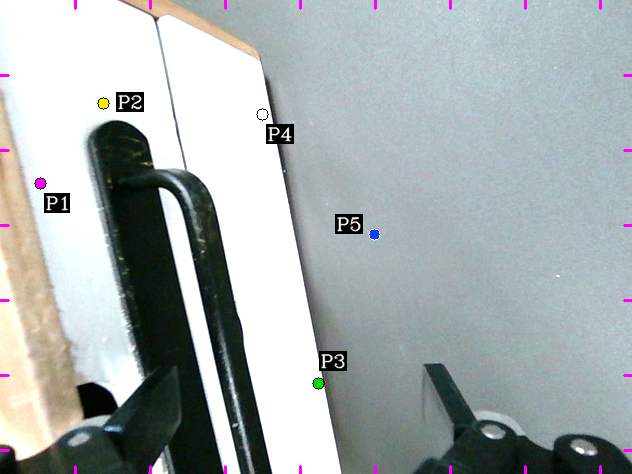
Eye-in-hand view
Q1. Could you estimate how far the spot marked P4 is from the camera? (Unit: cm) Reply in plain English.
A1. Close to 28.3 cm.

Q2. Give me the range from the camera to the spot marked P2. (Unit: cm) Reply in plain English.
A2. It's 15.9 cm away.

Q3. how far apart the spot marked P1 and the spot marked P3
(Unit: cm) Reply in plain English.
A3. They're about 23.8 cm apart.

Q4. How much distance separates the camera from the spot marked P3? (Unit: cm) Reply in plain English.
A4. Approximately 31.4 cm.

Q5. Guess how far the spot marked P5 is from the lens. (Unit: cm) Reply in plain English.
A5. Approximately 29.8 cm.

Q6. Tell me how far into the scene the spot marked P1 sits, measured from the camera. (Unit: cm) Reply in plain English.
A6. It's roughly 13.2 cm from the lens.

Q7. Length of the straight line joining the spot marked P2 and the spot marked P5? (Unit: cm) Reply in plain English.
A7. Estimated: 19.1 cm.

